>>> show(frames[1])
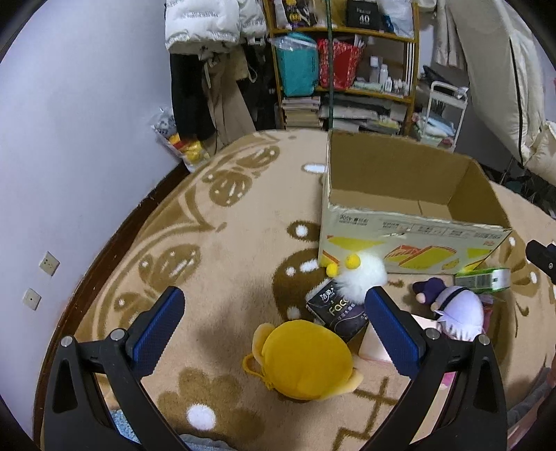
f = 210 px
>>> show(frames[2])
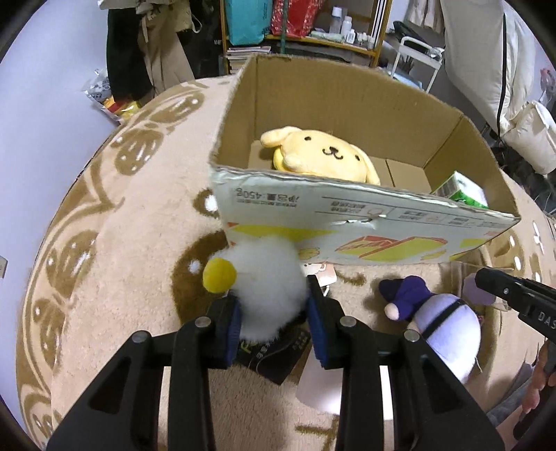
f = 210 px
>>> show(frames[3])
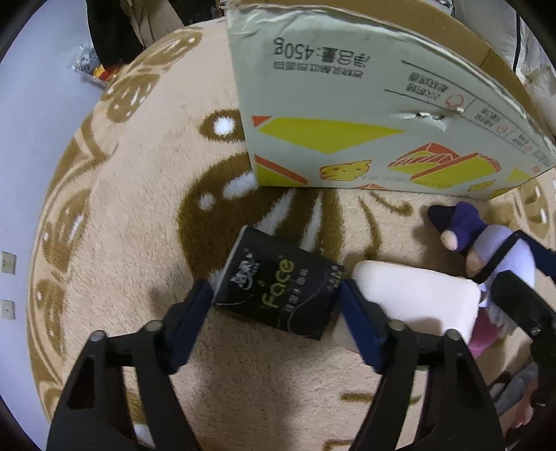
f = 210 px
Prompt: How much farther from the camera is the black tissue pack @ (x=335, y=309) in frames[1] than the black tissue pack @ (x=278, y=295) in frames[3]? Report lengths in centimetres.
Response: 10.1 cm

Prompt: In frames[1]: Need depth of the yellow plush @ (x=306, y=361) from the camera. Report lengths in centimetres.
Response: roughly 16.2 cm

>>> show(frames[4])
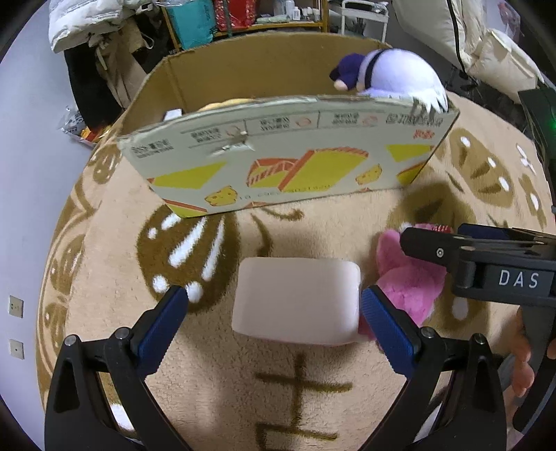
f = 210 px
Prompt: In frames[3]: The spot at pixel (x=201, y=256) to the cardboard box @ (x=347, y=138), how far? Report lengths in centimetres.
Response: roughly 10.8 cm

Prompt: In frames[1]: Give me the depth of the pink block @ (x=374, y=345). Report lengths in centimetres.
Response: roughly 16.1 cm

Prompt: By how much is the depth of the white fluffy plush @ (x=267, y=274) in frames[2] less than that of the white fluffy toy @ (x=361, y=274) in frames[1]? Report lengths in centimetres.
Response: 9.8 cm

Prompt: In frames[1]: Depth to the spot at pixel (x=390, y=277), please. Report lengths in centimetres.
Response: roughly 24.3 cm

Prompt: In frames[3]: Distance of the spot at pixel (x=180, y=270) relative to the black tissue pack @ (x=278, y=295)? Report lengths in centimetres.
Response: roughly 6.7 cm

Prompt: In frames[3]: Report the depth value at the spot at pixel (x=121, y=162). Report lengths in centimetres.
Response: roughly 15.6 cm

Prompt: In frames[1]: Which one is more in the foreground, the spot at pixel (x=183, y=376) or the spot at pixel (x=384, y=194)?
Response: the spot at pixel (x=183, y=376)

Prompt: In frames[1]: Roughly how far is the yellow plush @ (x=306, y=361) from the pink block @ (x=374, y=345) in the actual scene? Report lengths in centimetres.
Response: roughly 6.5 cm

